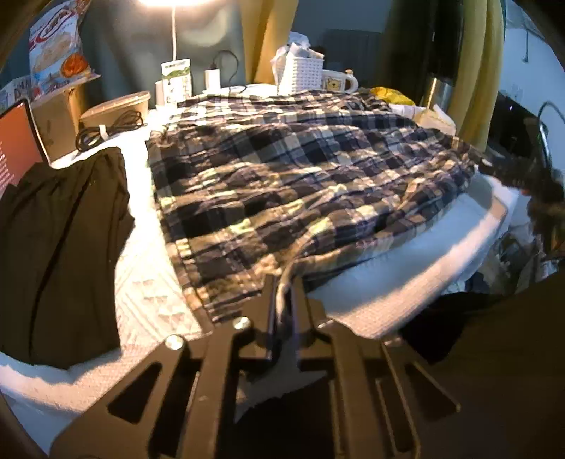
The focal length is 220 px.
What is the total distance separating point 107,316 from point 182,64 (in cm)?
48.8

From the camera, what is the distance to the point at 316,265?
12.7 cm

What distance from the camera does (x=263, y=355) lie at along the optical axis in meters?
0.07

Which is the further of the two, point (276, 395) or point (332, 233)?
point (332, 233)

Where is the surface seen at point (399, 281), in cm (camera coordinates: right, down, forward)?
(8.8, 3.8, 13.9)

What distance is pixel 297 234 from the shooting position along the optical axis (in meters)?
0.16

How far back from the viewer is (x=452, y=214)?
0.20 metres

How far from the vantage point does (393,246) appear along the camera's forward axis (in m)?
0.16

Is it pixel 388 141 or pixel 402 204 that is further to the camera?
pixel 388 141

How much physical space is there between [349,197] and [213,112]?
321 mm

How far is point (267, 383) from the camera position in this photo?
9.2cm

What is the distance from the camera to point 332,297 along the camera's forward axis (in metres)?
0.13

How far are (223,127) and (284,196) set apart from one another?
112 millimetres

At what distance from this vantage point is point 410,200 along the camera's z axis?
175mm

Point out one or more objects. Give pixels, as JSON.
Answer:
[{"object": "snack bag", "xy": [58, 53]}]

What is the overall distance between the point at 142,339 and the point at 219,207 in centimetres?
11.4

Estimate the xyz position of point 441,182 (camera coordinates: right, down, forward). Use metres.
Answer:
(0.183, -0.054, 0.191)

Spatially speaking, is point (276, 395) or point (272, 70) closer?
point (276, 395)
